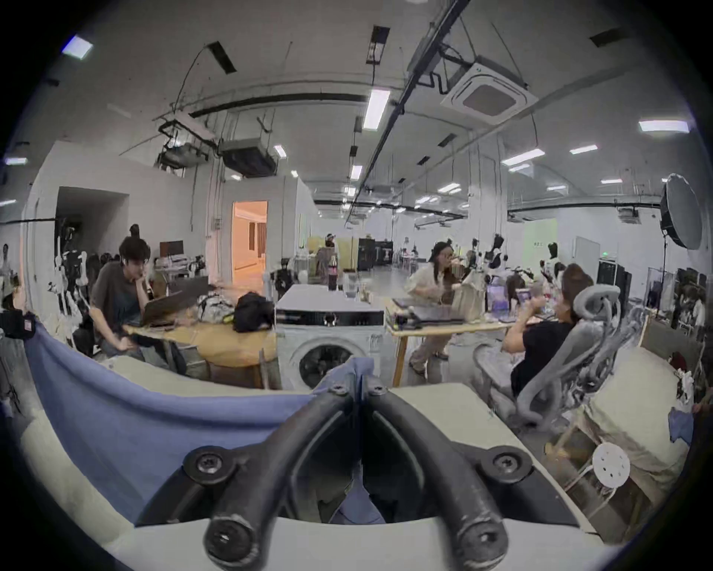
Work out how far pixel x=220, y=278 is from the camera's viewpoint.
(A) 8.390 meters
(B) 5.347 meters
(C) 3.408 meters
(B) 5.347 meters
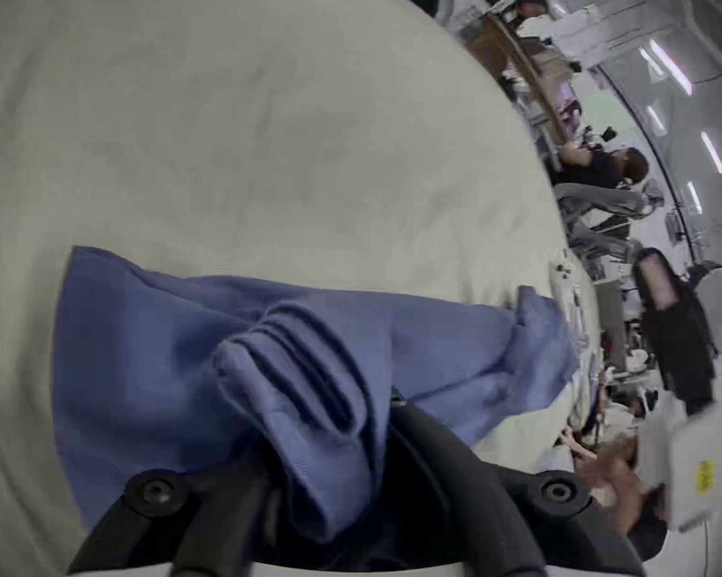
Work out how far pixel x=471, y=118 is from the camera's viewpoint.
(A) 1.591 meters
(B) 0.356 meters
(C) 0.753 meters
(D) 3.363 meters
(B) 0.356 meters
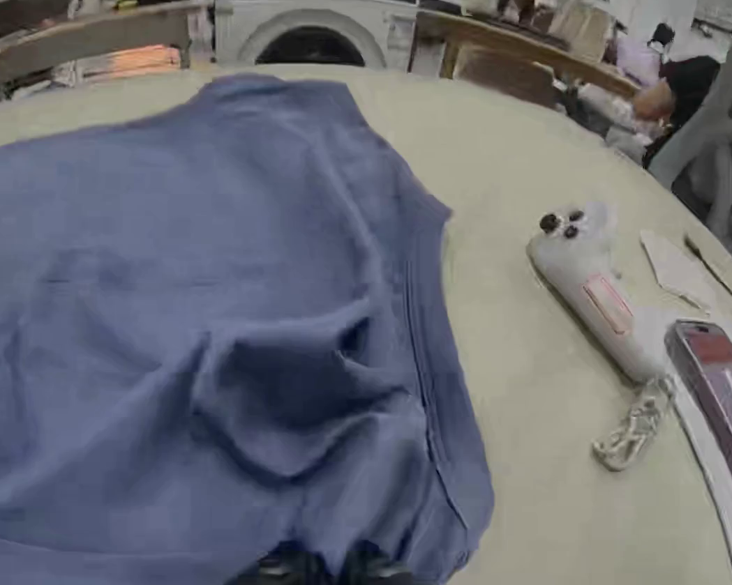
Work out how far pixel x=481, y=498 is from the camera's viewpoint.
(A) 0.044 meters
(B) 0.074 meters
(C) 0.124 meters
(C) 0.124 meters
